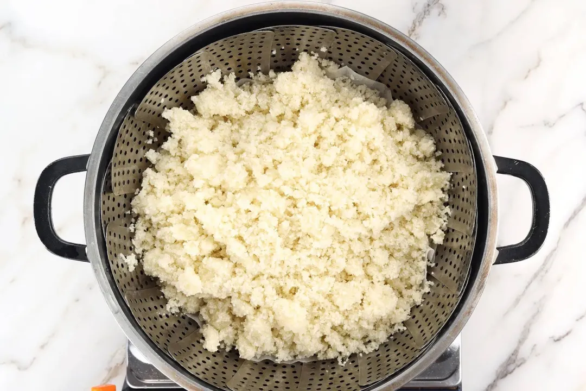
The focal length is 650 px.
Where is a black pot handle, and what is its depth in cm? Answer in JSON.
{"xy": [539, 209], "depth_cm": 45.6}
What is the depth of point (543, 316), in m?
0.57
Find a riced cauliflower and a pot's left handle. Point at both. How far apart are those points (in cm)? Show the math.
Riced cauliflower: at (292, 214), depth ~ 47.0 cm
Pot's left handle: at (46, 211), depth ~ 45.0 cm
Gap across the image ~ 17.0 cm
Depth gap = 47.0 - 45.0 = 2.0 cm
Total distance = sqrt(gap across the image**2 + depth gap**2) = sqrt(17.0**2 + 2.0**2) = 17.1 cm
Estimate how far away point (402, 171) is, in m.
0.47
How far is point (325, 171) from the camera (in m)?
0.47
